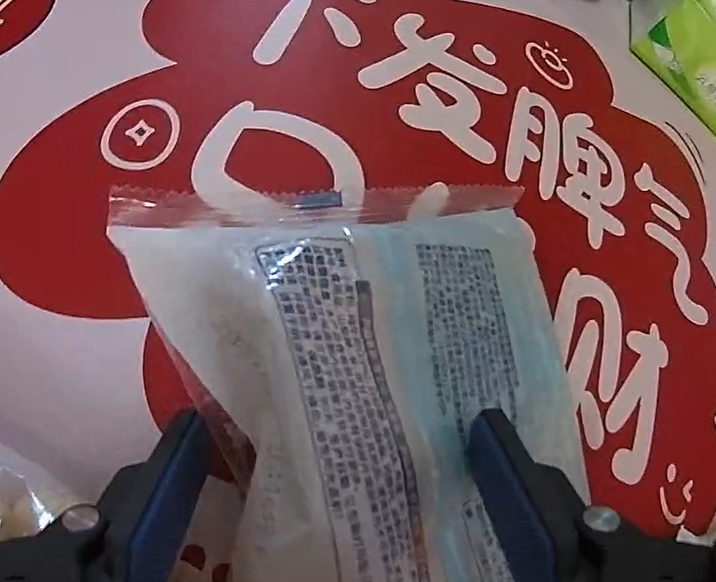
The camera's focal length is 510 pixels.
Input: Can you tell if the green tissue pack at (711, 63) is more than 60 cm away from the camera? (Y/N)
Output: N
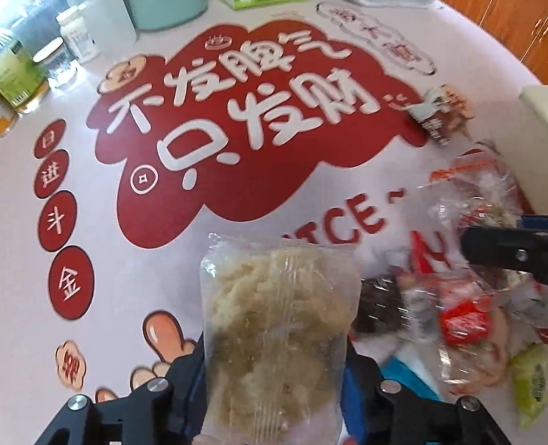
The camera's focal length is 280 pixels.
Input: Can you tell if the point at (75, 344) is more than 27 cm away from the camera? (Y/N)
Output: N
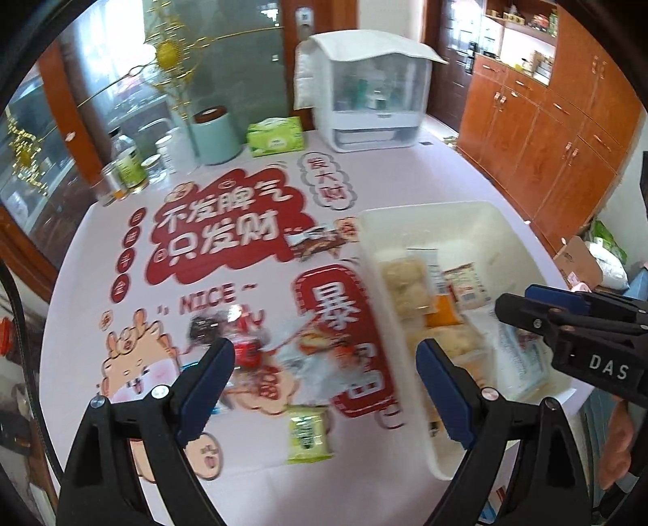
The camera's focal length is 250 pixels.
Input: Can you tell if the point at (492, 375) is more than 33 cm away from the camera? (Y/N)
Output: N
